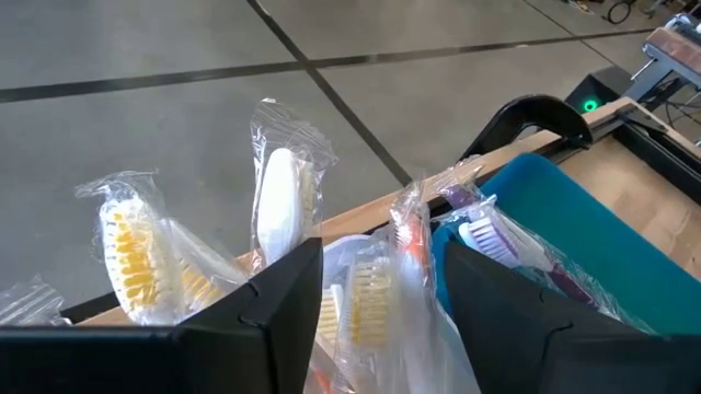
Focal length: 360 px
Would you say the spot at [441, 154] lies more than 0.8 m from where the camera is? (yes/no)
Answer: Yes.
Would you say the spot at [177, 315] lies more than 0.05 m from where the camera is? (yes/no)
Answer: Yes.
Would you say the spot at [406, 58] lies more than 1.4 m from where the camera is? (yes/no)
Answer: Yes.
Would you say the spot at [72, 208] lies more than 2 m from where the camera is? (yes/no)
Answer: No.
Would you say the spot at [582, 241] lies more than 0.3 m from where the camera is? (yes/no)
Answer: No.
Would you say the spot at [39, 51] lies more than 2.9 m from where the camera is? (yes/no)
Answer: No.
